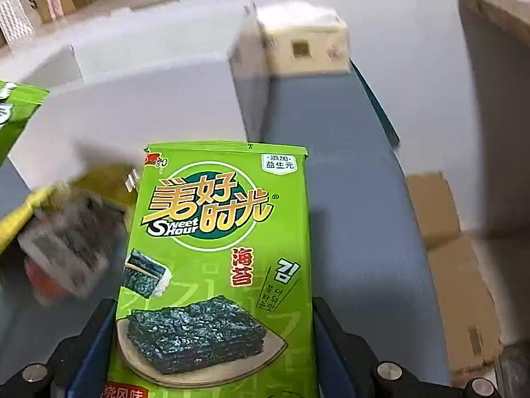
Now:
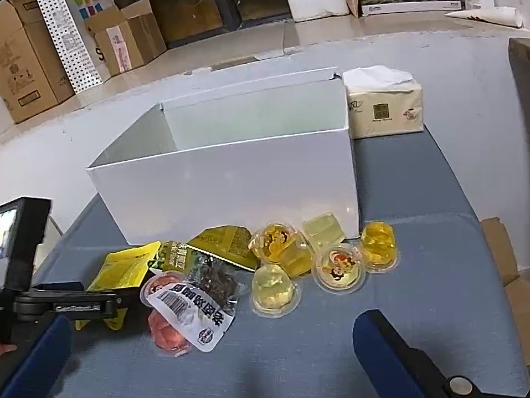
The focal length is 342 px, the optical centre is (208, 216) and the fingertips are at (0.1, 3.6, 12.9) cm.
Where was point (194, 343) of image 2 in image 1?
[69, 288]
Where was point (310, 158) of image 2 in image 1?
[194, 89]
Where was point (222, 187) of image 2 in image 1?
[117, 122]
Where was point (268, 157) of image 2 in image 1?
[155, 89]
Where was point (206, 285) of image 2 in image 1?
[81, 226]
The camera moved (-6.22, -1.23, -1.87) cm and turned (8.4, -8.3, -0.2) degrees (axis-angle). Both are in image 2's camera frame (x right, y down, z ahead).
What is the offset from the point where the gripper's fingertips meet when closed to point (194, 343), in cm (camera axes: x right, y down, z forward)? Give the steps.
Match in image 1: (69, 288)
Lens distortion: too large to triangulate
Depth: about 27.3 cm
Right of the camera: about -1.2 cm
Down from the camera: about 10.6 cm
Offset = (right, down, depth) - fingertips = (-1.2, 10.6, 27.3) - (0.1, 3.6, 12.9) = (-1.3, 7.0, 14.4) cm
Between the fingers? no
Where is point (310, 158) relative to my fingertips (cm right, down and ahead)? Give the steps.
Match in image 1: (194, 89)
Lens distortion: too large to triangulate
Depth: about 27.9 cm
Right of the camera: about 8.7 cm
Down from the camera: about -4.9 cm
Offset = (right, down, depth) - fingertips = (8.7, -4.9, 27.9) - (0.1, 3.6, 12.9) = (8.6, -8.5, 15.0) cm
Between the fingers? no
